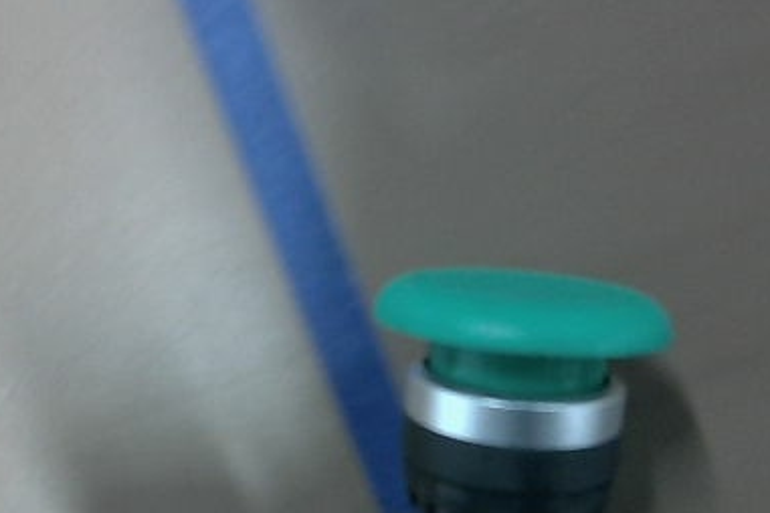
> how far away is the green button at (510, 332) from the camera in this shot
about 0.119 meters
